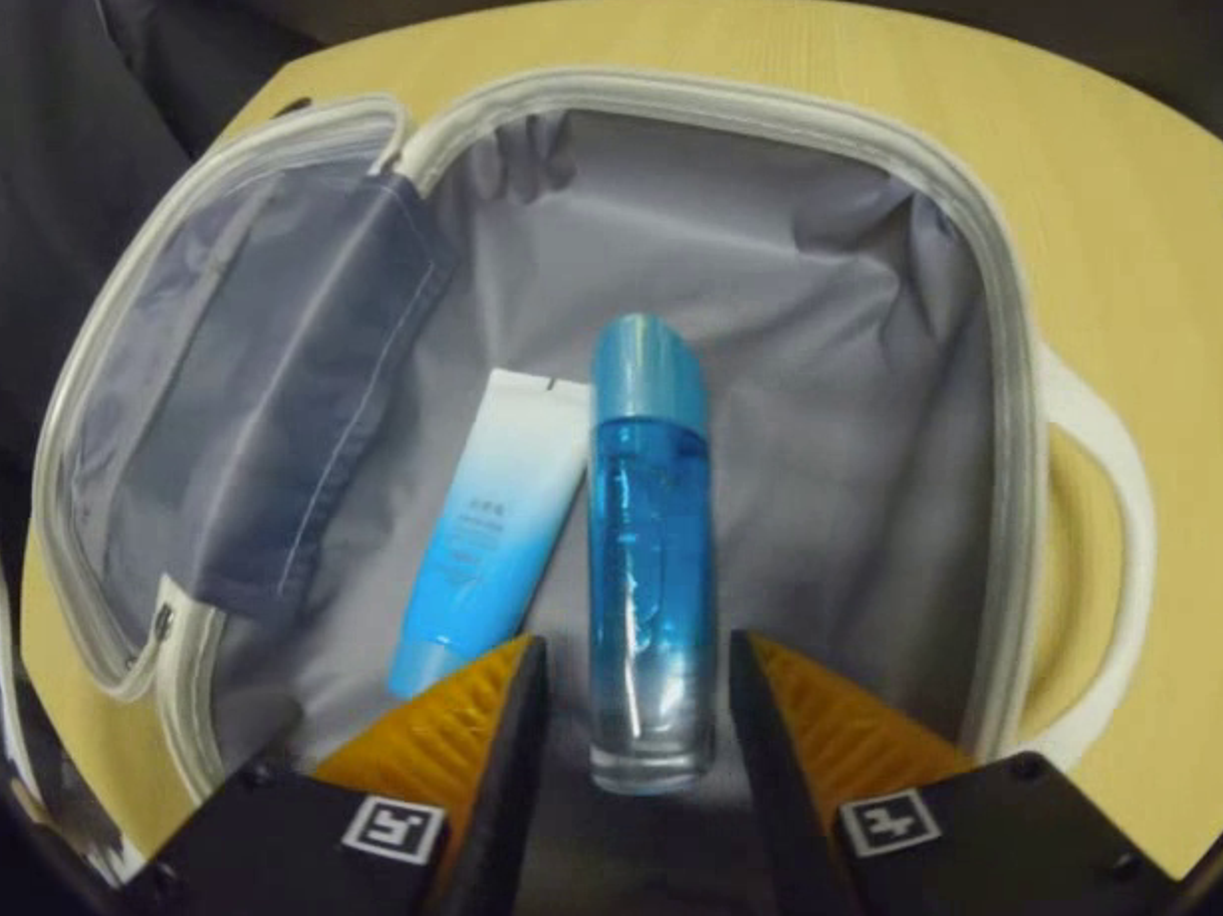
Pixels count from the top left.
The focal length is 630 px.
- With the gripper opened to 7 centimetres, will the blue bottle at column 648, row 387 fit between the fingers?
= Yes.
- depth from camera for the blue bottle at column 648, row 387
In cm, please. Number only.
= 16.4
